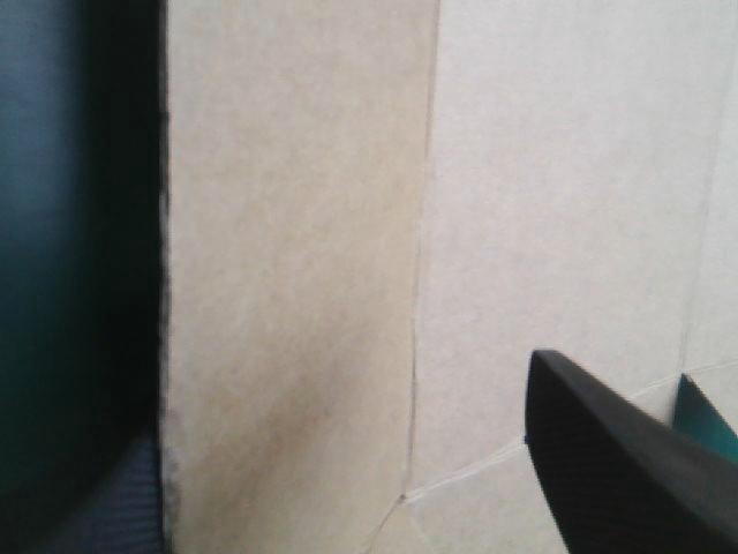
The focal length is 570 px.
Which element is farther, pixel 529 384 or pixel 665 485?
pixel 529 384

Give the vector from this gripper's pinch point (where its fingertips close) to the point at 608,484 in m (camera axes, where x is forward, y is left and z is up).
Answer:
(-0.035, -0.034, -0.003)

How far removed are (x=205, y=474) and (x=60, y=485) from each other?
36 millimetres

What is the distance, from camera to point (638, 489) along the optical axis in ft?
0.248

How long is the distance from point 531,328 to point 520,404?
3.1cm

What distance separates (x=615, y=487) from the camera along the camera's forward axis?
0.082m

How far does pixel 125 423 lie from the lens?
91mm

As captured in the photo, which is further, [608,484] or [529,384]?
[529,384]

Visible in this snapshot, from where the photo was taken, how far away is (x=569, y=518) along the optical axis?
10.0 centimetres

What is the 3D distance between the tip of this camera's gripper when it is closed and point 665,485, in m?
0.061

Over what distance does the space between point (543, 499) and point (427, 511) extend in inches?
2.83

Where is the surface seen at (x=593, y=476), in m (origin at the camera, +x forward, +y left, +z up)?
(0.090, -0.036, -0.036)

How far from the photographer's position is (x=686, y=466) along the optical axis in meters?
0.075

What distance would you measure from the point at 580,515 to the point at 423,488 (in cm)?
11.1

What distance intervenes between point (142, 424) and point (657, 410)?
0.924 feet

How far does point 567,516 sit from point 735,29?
10.93 inches

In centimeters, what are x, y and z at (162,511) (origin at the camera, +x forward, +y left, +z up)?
(9.2, 3.2, -4.2)

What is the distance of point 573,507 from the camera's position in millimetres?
98

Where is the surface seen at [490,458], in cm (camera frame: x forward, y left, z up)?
(22.0, -4.8, -8.1)

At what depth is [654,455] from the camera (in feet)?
0.255

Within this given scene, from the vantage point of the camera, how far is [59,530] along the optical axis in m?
0.064

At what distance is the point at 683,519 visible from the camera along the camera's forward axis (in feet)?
0.213
